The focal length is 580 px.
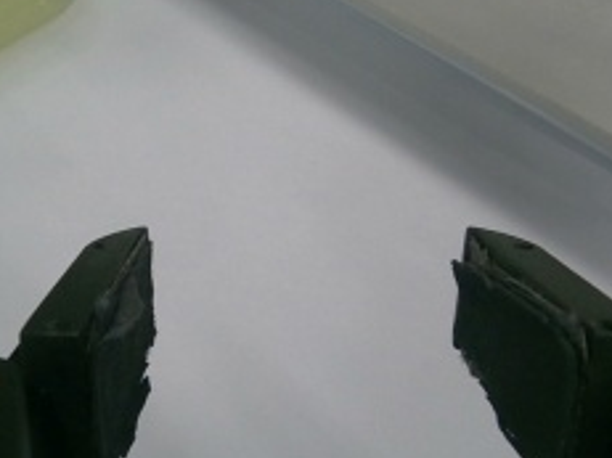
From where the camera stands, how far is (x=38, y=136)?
0.320m

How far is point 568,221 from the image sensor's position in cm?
24.7

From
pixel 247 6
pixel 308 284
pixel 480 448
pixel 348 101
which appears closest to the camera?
pixel 480 448

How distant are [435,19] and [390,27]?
0.079ft

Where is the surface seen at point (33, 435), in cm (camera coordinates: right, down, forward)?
(-3.0, 2.3, 6.1)

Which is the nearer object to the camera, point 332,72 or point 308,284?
point 308,284

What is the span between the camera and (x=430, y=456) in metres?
0.218

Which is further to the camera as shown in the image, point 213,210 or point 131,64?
point 131,64

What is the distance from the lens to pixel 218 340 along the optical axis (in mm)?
252

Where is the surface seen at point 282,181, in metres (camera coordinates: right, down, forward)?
(-0.012, -0.023, 0.280)

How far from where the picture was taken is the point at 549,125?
0.872ft

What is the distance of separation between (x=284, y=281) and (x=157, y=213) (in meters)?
0.077

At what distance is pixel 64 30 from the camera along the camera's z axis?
0.352 meters

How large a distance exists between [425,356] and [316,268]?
59 millimetres

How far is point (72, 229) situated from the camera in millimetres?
289

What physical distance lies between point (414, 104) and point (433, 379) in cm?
13.1

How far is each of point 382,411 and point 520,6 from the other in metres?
0.197

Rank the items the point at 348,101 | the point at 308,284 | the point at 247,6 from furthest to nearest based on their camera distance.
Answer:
the point at 247,6 > the point at 348,101 > the point at 308,284

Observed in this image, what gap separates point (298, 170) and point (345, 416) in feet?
0.383

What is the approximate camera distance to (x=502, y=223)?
0.252 metres

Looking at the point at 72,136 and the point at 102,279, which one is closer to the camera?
the point at 102,279

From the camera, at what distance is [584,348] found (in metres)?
0.073

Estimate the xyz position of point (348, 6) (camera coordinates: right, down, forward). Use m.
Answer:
(0.022, -0.121, 0.317)
